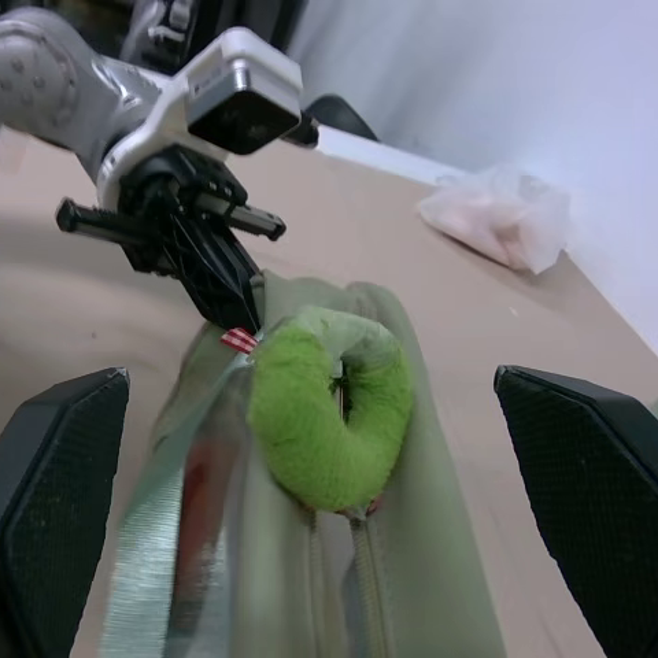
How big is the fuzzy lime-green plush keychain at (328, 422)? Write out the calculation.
Actual size ≈ 5.4 cm
Endpoints: (320, 509), (339, 313)
Size in the image = sqrt((339 - 320)^2 + (509 - 313)^2) = 197 px
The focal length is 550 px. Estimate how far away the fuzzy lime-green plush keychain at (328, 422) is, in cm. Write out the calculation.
Depth = focal length * actual size / size in the image = 550 * 5.4 / 197 = 15.1 cm
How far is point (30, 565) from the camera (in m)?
0.063
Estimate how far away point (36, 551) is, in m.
0.064
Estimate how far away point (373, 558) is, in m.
0.146
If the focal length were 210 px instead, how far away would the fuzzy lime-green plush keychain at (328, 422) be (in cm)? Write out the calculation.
Depth = focal length * actual size / size in the image = 210 * 5.4 / 197 = 5.8 cm
